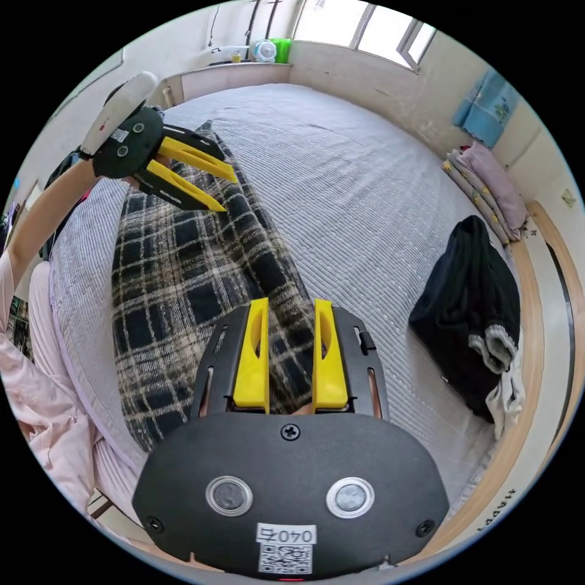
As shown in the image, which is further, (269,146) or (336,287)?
(269,146)

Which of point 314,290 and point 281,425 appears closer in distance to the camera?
point 281,425

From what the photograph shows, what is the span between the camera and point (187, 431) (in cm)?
4.1

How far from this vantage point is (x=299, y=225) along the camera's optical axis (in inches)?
9.73

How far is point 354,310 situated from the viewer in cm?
21.9

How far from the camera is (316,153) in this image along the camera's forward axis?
12.98 inches

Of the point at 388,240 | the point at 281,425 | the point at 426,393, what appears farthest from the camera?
the point at 388,240

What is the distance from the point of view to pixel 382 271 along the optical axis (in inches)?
9.79

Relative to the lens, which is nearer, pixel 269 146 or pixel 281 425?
pixel 281 425

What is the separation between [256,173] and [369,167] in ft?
1.014

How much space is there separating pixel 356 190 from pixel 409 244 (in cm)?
15.6

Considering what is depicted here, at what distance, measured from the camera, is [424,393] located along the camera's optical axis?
202 millimetres

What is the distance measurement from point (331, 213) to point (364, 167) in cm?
25.1

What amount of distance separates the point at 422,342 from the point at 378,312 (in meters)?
0.104

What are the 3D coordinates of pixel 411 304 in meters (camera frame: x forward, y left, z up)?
(0.241, -0.194, -0.010)

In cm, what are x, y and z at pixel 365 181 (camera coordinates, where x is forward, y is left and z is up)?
(32.4, -17.2, 27.6)

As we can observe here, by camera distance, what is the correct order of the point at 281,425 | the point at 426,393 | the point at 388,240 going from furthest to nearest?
the point at 388,240, the point at 426,393, the point at 281,425

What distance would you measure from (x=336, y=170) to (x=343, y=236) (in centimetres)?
19.9

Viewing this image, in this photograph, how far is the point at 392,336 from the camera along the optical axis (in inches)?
8.64

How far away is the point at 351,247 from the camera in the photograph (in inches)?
9.88

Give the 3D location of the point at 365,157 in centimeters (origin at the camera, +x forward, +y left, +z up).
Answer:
(37.3, -21.6, 41.6)

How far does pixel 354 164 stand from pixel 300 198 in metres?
0.236

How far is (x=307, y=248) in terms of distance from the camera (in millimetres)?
236
